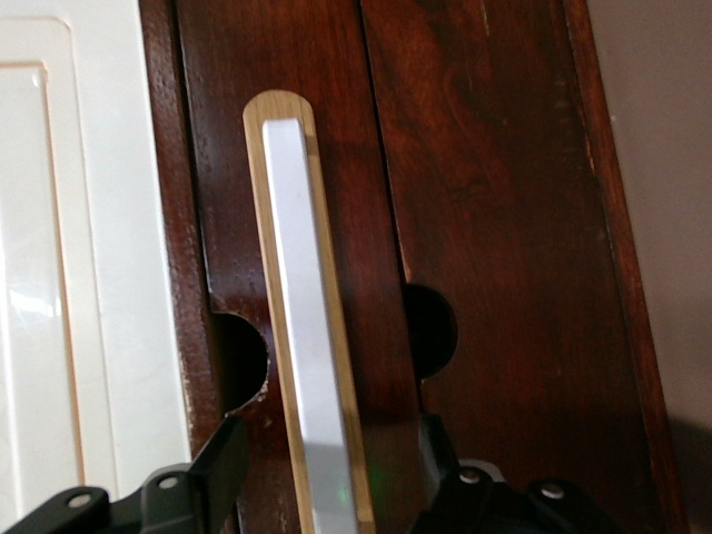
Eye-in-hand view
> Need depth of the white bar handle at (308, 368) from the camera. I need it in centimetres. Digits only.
14.4
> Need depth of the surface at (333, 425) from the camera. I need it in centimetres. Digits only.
14.4
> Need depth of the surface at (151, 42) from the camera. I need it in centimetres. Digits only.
17.6
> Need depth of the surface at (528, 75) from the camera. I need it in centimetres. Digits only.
19.1
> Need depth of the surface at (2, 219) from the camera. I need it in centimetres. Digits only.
16.7
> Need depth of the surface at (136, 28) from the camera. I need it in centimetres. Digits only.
17.6
